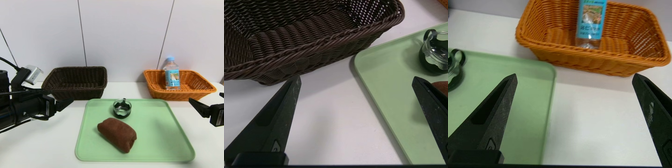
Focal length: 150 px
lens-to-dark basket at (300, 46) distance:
19.5 centimeters
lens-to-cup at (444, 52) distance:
26.3 centimeters
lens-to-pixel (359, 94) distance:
27.2 centimeters
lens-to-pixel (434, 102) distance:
8.8 centimeters
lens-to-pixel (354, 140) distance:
23.3 centimeters
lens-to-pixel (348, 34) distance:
21.2 centimeters
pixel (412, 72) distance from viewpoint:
28.9 centimeters
